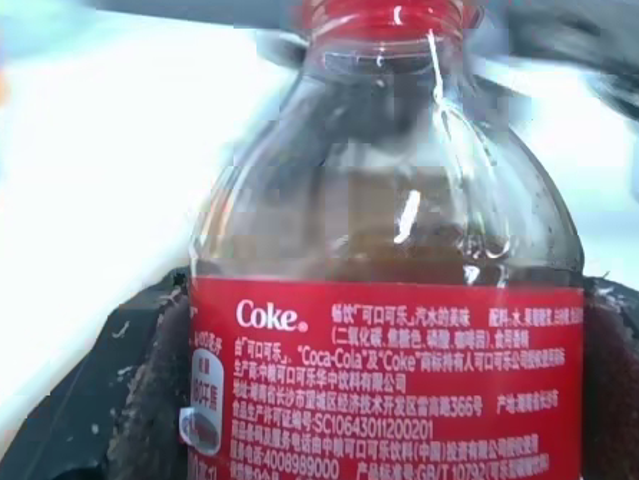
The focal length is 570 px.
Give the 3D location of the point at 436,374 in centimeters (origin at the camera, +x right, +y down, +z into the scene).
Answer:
(1.3, 1.5, 6.5)

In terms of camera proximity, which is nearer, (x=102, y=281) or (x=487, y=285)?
(x=487, y=285)

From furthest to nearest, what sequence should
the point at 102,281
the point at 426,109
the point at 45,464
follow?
the point at 102,281 → the point at 426,109 → the point at 45,464

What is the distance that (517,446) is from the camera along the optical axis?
0.221 feet

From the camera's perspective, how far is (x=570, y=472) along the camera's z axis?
73 mm

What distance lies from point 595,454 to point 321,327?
0.148 ft

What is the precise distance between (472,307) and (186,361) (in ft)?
0.136

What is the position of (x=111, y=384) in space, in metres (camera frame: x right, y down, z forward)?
(-0.024, 0.017, 0.066)

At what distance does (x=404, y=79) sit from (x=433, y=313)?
0.036 m

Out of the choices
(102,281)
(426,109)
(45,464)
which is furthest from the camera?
(102,281)

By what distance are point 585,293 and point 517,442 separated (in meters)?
0.026

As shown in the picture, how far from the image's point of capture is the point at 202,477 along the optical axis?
7.4cm

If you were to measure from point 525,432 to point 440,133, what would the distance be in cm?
4.1

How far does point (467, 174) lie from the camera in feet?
0.252

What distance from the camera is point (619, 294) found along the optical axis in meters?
0.078

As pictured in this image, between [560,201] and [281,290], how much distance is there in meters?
0.048

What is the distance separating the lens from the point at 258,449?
0.222ft

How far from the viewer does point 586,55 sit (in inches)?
10.24

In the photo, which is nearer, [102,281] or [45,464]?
[45,464]

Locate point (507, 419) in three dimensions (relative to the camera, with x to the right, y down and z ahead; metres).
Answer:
(0.022, 0.021, 0.067)

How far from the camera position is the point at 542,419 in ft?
0.228

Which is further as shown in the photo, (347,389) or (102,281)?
(102,281)

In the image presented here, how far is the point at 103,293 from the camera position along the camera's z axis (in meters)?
0.387
